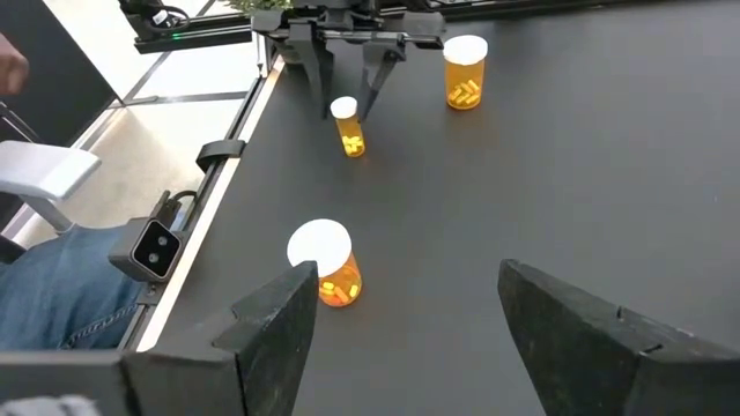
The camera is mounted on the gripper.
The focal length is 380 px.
What direction, left or right, puts the gripper in line with the white cap at <319, 243>?
It's left for the white cap at <319, 243>.
Looking down the gripper's axis, how far ahead of the tips is the white cap at <319, 243>?
Close to 6 inches.
